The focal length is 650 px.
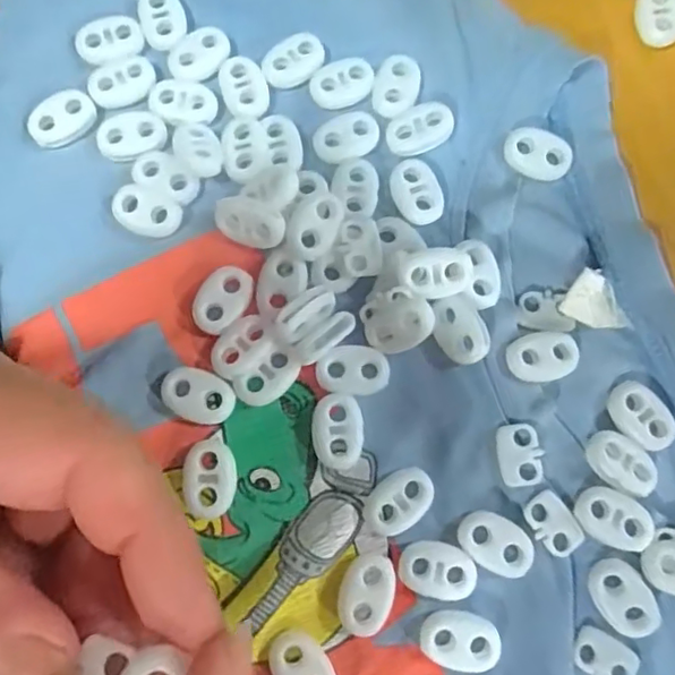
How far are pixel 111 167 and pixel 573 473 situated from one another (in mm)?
175

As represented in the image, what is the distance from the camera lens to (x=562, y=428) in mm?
199

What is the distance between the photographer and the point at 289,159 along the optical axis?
20.9 centimetres

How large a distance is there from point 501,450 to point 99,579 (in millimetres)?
120

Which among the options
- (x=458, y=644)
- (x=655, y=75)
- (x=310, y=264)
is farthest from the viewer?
(x=655, y=75)

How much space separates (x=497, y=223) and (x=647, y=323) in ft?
0.188

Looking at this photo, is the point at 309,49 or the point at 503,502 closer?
the point at 503,502

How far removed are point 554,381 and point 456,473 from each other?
0.139 feet

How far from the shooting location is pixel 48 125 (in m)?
0.211

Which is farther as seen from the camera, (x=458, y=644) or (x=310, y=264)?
(x=310, y=264)

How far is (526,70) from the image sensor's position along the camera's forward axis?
21.9 centimetres

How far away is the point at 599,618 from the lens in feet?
0.624

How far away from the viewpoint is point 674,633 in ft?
0.621

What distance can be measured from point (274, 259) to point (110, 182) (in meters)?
0.061

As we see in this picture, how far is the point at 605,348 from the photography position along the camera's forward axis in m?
0.206

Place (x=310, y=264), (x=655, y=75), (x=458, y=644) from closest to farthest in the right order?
(x=458, y=644) → (x=310, y=264) → (x=655, y=75)

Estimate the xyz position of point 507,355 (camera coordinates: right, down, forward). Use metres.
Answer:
(0.053, 0.005, 0.202)

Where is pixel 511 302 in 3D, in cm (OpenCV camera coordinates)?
(5.5, -1.1, 20.8)

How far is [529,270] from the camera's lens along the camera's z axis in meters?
0.212

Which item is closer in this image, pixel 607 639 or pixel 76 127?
pixel 607 639

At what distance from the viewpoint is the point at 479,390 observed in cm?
20.1

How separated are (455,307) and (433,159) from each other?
0.052 m

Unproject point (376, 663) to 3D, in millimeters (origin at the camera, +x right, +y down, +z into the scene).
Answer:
(11, 93, 186)
